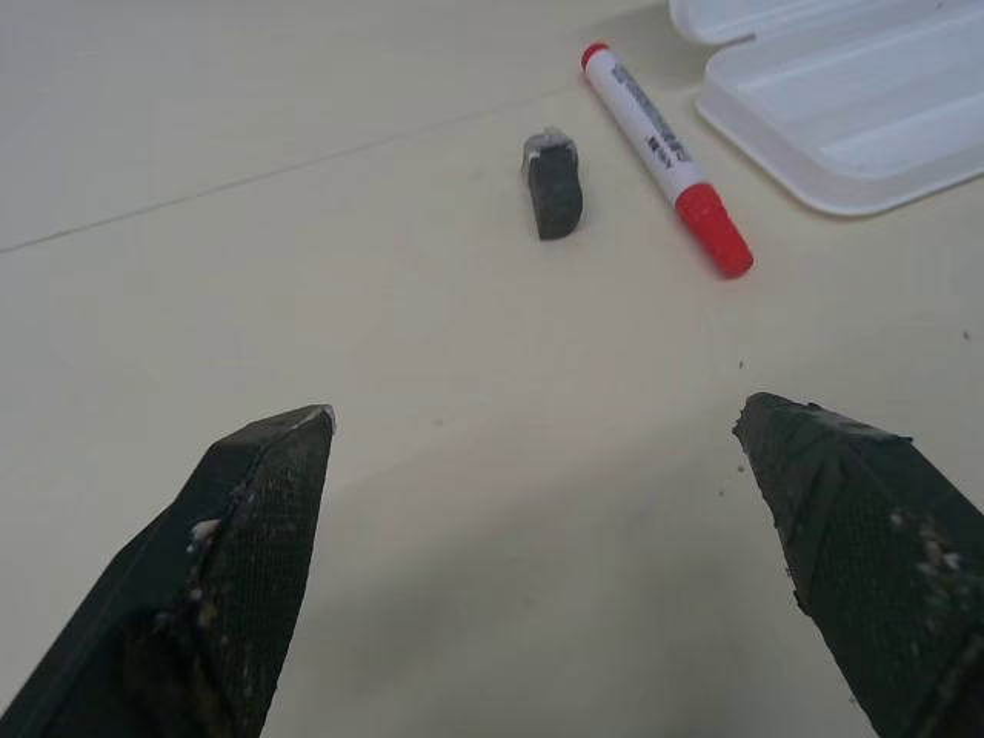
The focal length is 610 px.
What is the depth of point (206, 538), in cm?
6.1
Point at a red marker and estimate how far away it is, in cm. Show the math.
Position in the image: (681, 177)
Endpoints: (651, 170), (685, 147)
Apparent span = √((685 - 651)² + (170 - 147)²) = 41 px
Real span ≈ 1.4 cm
Depth = focal length × real span / apparent span = 610 × 1.4 / 41 = 20.8 cm
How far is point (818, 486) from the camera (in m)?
0.079
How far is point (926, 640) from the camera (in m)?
0.061
